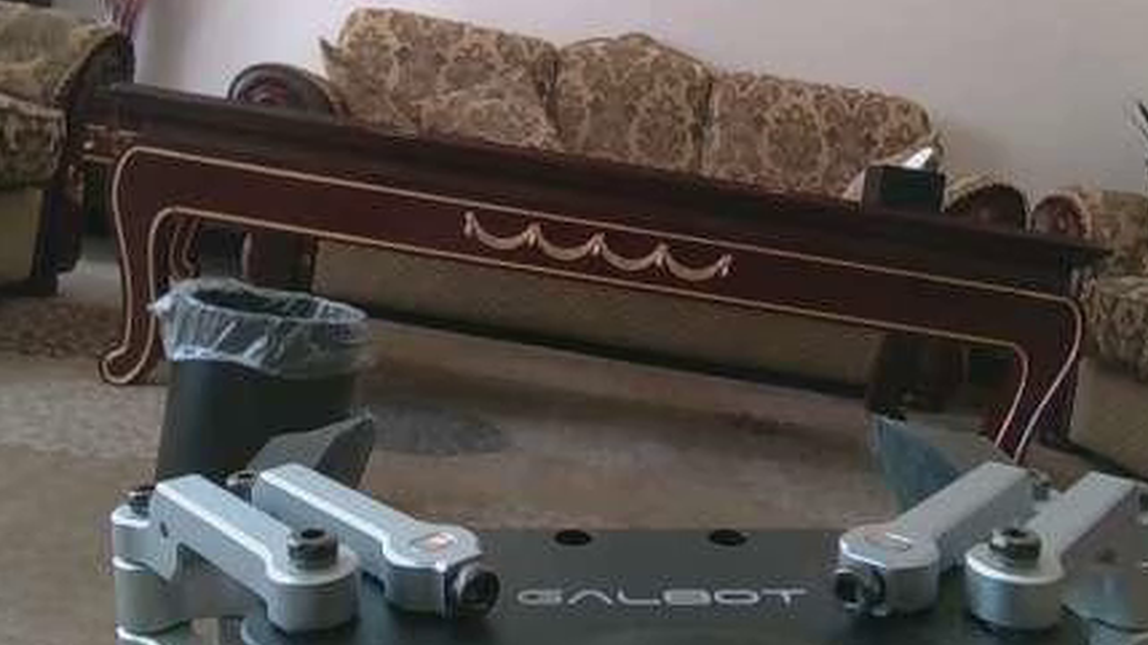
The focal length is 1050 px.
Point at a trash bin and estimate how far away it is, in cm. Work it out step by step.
Pixel: (268, 362)
Opposite edges: (171, 380), (358, 377)
Apparent size = √((358 − 171)² + (380 − 377)²) = 187 px
Actual size ≈ 20.4 cm
Distance = focal length × actual size / apparent size = 1050 × 20.4 / 187 = 114.5 cm
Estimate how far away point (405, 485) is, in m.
1.49
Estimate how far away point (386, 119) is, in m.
3.03
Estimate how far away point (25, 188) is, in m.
2.26
